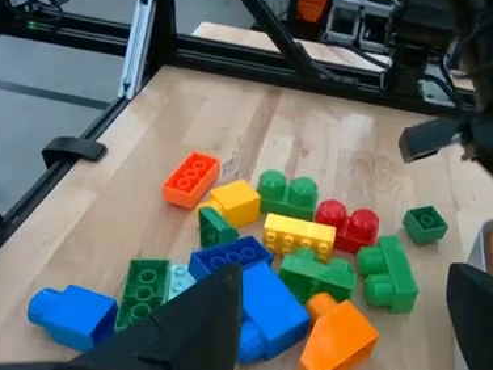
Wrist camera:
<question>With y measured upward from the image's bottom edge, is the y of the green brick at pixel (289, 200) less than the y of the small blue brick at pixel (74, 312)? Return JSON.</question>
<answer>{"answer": "no"}</answer>
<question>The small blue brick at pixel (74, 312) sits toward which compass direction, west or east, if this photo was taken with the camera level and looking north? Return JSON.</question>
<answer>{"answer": "west"}</answer>
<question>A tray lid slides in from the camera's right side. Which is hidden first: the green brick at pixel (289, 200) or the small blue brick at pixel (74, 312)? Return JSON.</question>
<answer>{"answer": "the green brick"}</answer>
